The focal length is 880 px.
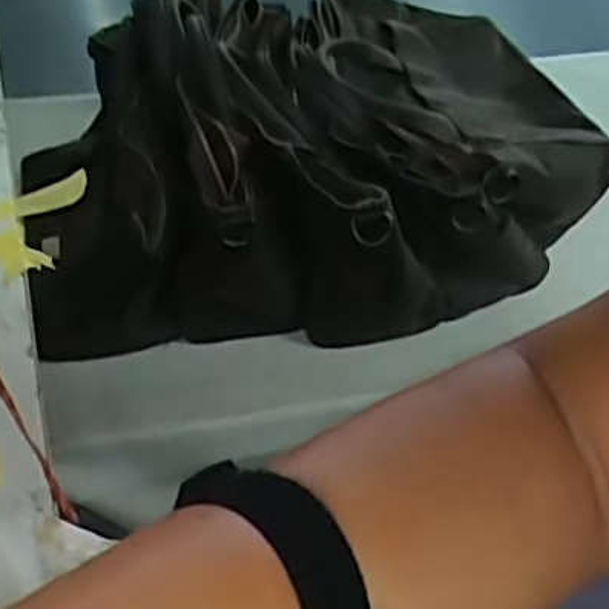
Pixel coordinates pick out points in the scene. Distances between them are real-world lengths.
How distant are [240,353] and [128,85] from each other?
22.8 centimetres

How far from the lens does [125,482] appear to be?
0.68 metres

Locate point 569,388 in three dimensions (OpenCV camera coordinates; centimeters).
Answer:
(8.8, 2.8, 29.4)

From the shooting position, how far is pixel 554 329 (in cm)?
31.6

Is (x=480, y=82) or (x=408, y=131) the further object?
(x=480, y=82)

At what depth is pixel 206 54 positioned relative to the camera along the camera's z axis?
23.70 inches

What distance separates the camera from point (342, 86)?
26.32 inches

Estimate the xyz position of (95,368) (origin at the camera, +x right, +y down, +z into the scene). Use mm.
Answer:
(-161, 50, 670)

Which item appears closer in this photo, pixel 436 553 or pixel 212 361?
pixel 436 553

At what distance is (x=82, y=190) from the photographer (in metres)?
0.51

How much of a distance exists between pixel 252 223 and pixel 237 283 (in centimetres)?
8.1

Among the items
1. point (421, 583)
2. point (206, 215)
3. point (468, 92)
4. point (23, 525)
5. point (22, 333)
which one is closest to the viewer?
point (421, 583)

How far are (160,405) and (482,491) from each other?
438 millimetres

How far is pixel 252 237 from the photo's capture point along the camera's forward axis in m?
0.60

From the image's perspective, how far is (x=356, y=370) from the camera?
2.419ft

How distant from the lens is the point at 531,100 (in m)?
0.78

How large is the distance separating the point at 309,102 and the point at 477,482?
43.4cm

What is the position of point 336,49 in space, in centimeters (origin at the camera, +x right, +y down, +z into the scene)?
(2.7, -21.3, 73.3)

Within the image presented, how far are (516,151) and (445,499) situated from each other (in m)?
0.46

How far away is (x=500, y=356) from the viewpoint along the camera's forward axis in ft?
1.03

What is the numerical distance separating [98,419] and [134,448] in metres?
0.04

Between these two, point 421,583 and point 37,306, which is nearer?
point 421,583

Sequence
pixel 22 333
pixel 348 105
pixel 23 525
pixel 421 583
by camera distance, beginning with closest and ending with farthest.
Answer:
pixel 421 583
pixel 23 525
pixel 22 333
pixel 348 105
